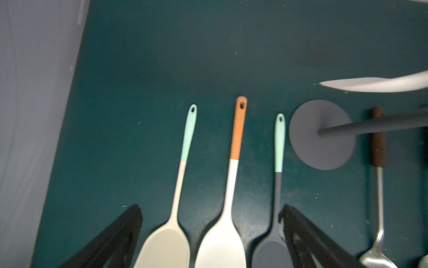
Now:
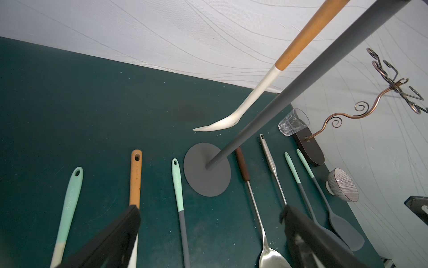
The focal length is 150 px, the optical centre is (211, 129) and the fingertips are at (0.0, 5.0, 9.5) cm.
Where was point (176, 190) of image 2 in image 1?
[276, 150]
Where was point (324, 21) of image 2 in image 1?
out of view
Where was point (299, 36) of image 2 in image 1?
out of view
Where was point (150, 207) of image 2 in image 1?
[248, 157]
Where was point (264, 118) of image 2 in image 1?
out of view
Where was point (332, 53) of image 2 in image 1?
out of view
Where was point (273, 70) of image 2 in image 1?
out of view
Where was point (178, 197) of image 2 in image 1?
[278, 157]
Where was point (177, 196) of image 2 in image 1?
[276, 156]
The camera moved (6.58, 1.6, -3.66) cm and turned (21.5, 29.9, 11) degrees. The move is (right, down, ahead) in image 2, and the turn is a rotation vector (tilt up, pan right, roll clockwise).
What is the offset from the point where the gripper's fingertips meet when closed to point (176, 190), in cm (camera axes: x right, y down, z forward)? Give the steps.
Match in image 1: (276, 150)
Lens distortion: small
Corrected for the turn = (276, 150) rotated by (-21.5, -29.9, -11) degrees = (205, 203)
Shift in x = 205 - 176 = 29 px
Pixels from centre = 205 - 211 = -6 px
Depth = (focal length * move right - pixels from centre * move ahead) / shift = (150 * 6.58 - (-6) * (-3.66)) / 29 = (987 - 21.96) / 29 = 965.04 / 29 = 33.3 cm
Right of the camera ≈ -7.8 cm
Down from the camera ≈ 12.8 cm
Offset = (right, down, depth) - fingertips = (-7.8, 12.8, 33.3) - (0.0, 5.0, 9.5) = (-7.8, 7.8, 23.8) cm
Between the fingers? no
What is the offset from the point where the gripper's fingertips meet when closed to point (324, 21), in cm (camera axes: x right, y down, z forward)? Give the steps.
Match in image 1: out of view, so can't triangulate
Depth ≈ 13.0 cm
Right of the camera ≈ 9.9 cm
Down from the camera ≈ -8.7 cm
Offset = (right, down, depth) - fingertips = (9.9, -8.7, 13.0) - (0.0, 5.0, 9.5) = (9.9, -13.7, 3.5) cm
Between the fingers? no
